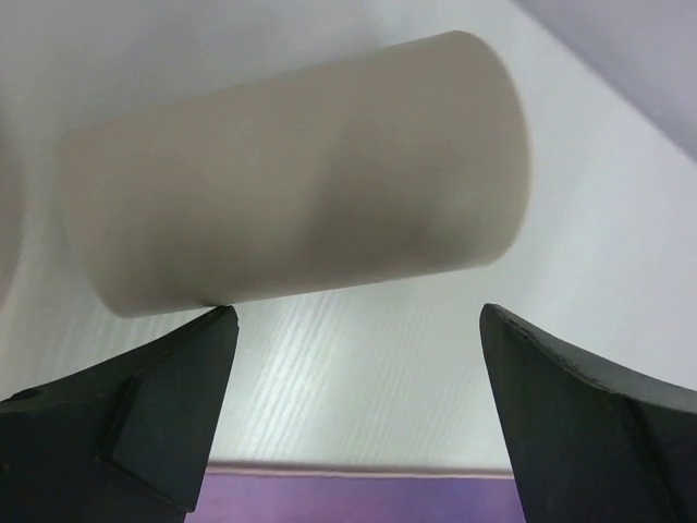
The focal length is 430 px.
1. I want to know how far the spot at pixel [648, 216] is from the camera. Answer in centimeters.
28.3 cm or so.
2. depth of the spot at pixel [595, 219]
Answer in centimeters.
26.3 cm from the camera.
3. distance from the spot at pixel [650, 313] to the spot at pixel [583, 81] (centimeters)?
About 17.7 cm, straight-line.
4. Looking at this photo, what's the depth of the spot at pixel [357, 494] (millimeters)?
The spot at pixel [357, 494] sits about 228 mm away.
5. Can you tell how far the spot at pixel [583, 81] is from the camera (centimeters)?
Its depth is about 23.8 cm.
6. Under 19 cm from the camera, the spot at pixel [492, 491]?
No.
